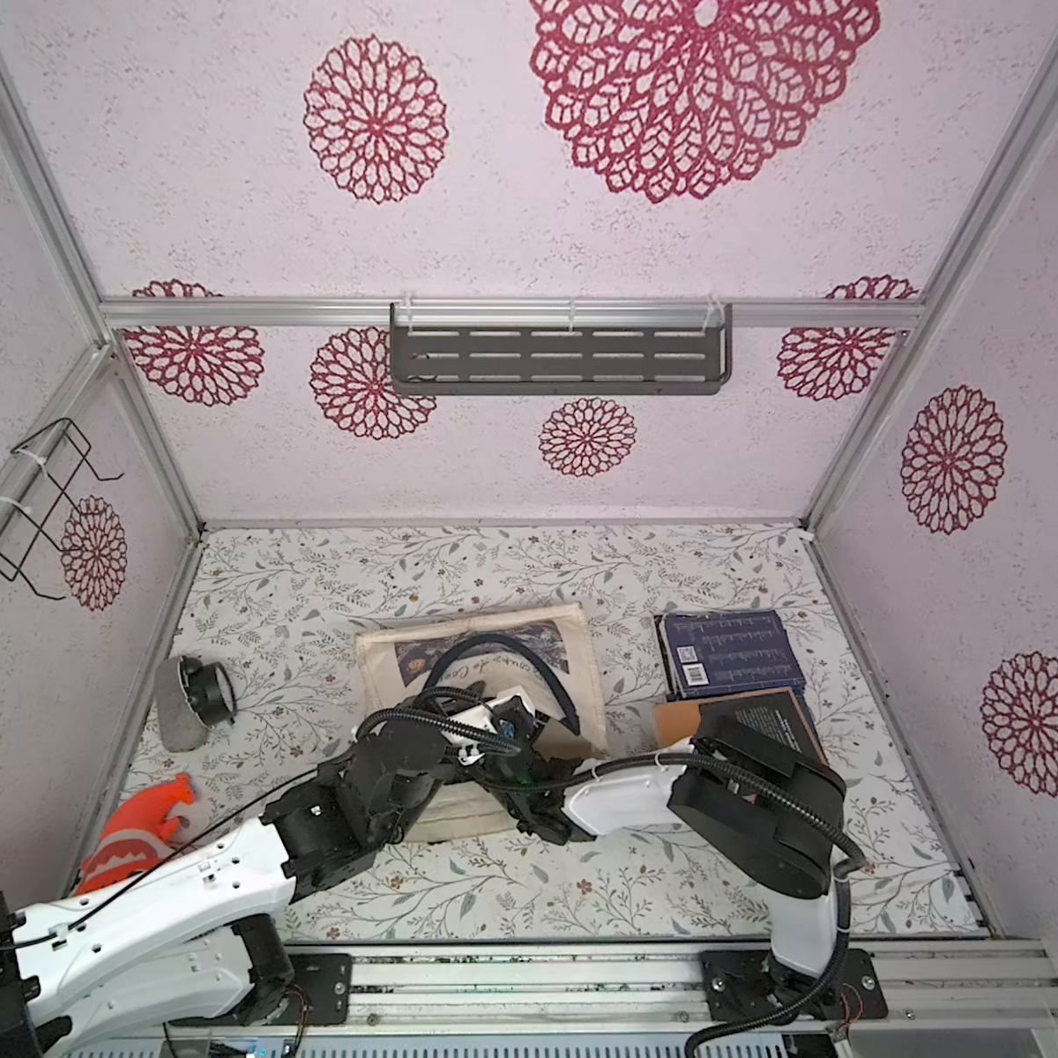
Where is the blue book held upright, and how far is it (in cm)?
(700, 650), 99.6 cm
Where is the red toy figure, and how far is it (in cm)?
(138, 834), 79.5 cm
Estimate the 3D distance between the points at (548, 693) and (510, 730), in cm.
18.9
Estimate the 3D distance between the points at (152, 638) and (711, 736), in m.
0.958
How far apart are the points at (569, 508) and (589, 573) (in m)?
0.163
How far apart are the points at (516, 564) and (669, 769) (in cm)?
65.5
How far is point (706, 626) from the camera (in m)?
1.020
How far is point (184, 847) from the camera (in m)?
0.504
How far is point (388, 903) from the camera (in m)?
0.820
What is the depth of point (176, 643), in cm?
107.7
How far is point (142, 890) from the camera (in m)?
0.468
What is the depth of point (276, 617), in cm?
110.3
